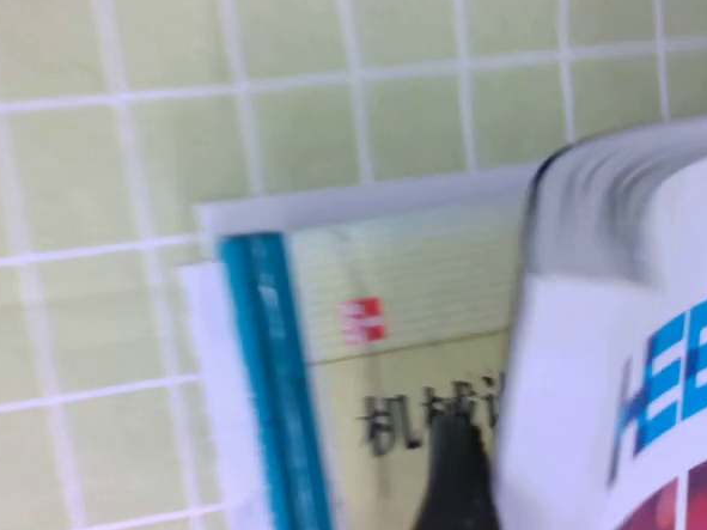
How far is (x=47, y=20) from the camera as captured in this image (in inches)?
10.33

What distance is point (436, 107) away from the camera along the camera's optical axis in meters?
0.296

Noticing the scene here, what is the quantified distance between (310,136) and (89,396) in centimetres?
13.1

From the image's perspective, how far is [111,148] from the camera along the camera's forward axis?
0.887 ft

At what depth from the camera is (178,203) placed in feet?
0.901

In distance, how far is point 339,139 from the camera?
0.943 ft

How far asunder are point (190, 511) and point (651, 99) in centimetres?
25.3

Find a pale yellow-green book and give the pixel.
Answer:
(406, 336)

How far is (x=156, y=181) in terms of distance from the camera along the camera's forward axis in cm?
27.4

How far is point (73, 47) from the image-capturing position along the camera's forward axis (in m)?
0.266

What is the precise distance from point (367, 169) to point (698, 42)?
0.163 meters

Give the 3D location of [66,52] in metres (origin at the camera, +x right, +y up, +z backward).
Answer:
(-0.105, 0.078, -0.265)

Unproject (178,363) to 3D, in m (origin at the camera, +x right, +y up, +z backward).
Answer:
(-0.067, -0.038, -0.277)

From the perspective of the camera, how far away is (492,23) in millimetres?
303

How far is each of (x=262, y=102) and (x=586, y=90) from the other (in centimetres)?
13.4
